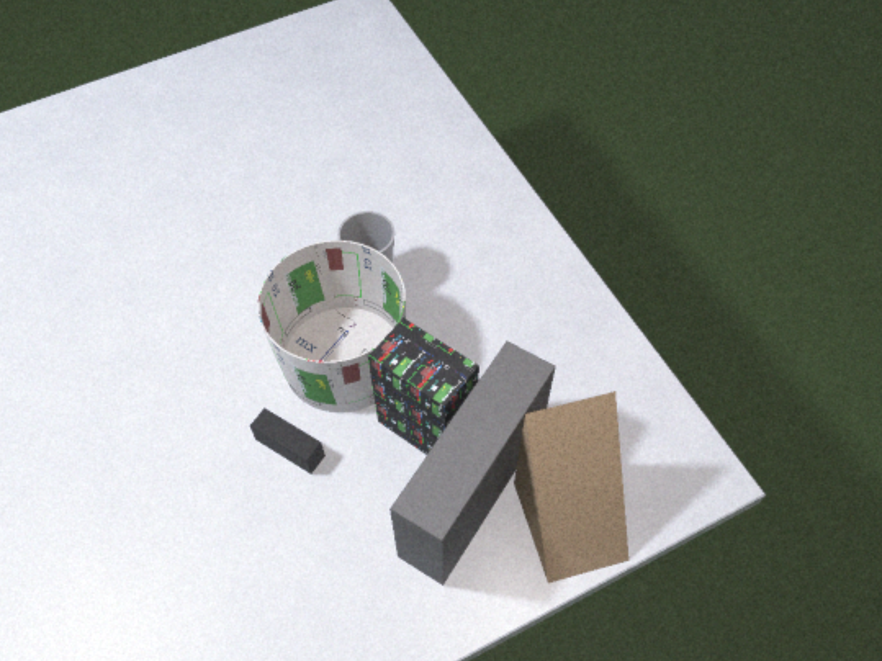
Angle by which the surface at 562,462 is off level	56 deg
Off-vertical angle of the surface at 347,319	90 deg
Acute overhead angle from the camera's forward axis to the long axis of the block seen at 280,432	57 deg
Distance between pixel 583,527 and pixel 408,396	9.2in
